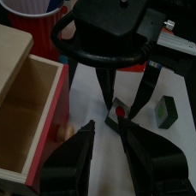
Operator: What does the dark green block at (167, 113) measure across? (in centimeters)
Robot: 3.8 centimeters
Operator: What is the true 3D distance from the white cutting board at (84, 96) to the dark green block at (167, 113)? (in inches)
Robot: 6.3 inches
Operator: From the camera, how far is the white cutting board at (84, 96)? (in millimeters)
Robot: 269 millimeters
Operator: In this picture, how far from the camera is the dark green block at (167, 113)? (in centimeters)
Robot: 23.7 centimeters
